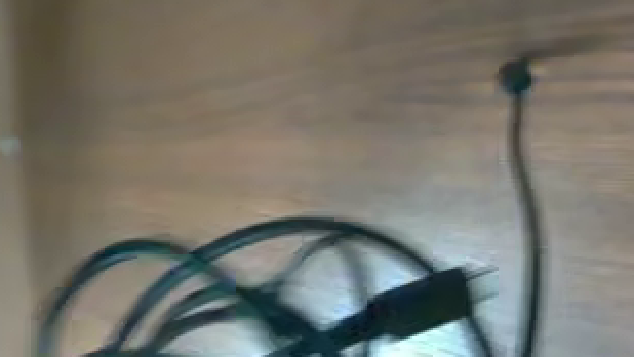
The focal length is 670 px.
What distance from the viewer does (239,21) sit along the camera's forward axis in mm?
477

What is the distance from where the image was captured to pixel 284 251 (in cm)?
46.5

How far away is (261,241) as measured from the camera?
1.597 feet

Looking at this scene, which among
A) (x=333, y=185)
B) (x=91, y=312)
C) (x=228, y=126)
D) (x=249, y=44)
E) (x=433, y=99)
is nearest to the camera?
(x=433, y=99)

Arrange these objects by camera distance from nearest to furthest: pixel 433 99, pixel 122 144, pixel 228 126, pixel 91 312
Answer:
pixel 433 99, pixel 228 126, pixel 122 144, pixel 91 312

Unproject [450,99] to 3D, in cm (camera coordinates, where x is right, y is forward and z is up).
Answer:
(6.7, 33.9, 4.0)

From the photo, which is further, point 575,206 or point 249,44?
point 249,44

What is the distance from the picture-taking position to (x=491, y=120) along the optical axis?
32.1 centimetres

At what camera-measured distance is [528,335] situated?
0.320m

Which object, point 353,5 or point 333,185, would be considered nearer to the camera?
point 353,5

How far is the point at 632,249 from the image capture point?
0.276m

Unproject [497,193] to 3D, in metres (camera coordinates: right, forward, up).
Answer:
(0.087, 0.324, -0.007)

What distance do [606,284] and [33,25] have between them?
77.9cm

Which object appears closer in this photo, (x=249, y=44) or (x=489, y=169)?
(x=489, y=169)

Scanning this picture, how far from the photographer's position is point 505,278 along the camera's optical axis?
12.82 inches

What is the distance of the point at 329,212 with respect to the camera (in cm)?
42.4

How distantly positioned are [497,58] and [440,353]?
16.0cm

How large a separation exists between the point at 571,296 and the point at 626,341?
1.13 inches

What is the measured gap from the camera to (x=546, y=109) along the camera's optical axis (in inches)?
11.74

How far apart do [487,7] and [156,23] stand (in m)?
0.348

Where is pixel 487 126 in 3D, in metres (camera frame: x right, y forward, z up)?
(0.082, 0.324, 0.025)

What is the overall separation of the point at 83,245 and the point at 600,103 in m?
0.648

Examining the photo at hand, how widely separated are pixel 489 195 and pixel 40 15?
0.686m
